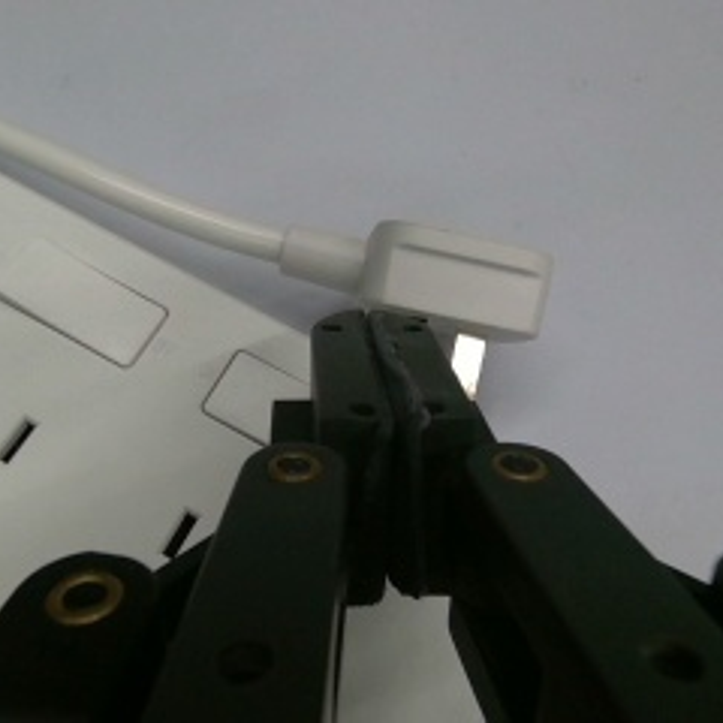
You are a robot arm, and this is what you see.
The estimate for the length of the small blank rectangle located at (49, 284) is 3 centimetres.
